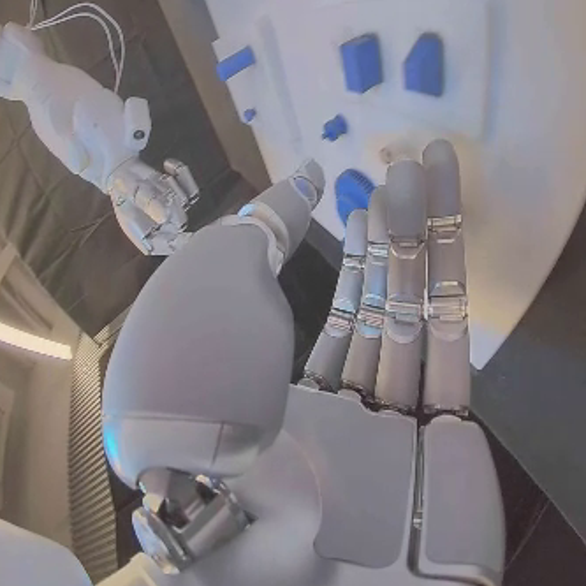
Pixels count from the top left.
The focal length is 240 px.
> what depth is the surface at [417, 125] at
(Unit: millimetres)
109 mm
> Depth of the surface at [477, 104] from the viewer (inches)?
2.8 in
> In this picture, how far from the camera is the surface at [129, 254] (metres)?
1.091 m
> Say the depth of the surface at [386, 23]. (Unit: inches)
3.1 in
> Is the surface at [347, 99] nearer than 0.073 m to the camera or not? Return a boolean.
false
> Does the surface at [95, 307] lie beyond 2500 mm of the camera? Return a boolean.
false
